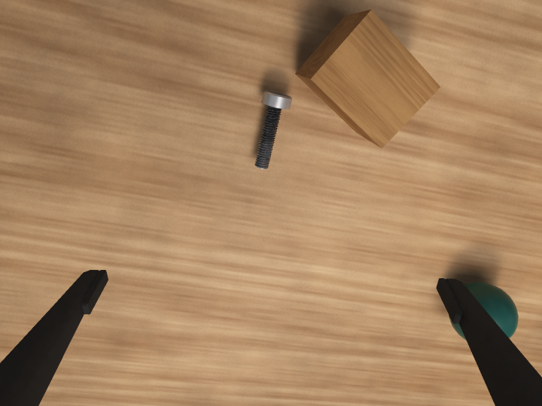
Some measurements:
Q1. Which has the lower depth value, the bolt at (270, 125) or the block at (368, 77)?
A1. The block, by the look of it.

Q2. Give an estimate of the distance between pixel (279, 43) and the block at (368, 77).
A2. Looks like 5.4 centimetres.

Q3. What distance is pixel (285, 364) from the camera at?
A3. 28.5 centimetres or so.

Q4. Estimate the distance from the camera to pixel (279, 43).
A4. Depth: 21.2 centimetres.

Q5. As seen in the photo, which lies farther from the camera: pixel (107, 70) or pixel (48, 304)?
A5. Pixel (48, 304) is deeper.

Q6. How far off is the bolt at (270, 125) from pixel (48, 304)?
A6. It comes to 17.0 centimetres.

